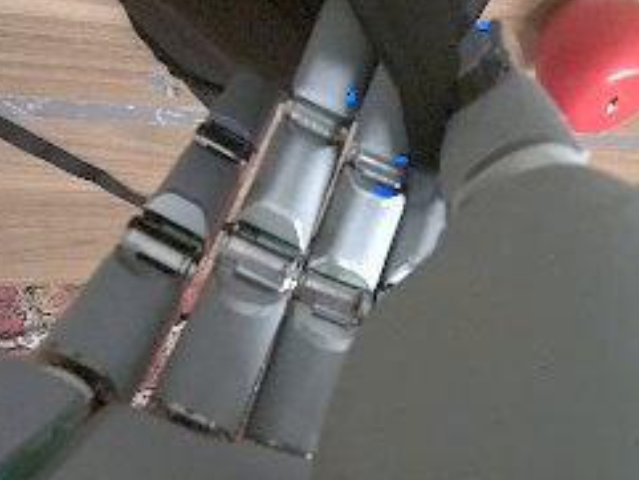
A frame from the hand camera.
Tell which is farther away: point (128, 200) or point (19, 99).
point (128, 200)
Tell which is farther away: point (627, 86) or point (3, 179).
point (3, 179)
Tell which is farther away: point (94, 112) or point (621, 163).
point (621, 163)
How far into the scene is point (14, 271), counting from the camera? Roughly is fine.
0.56 meters
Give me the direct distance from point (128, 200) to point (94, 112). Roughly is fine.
0.10 meters
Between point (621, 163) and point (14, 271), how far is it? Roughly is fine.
0.60 meters
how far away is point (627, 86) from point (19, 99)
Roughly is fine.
0.37 meters
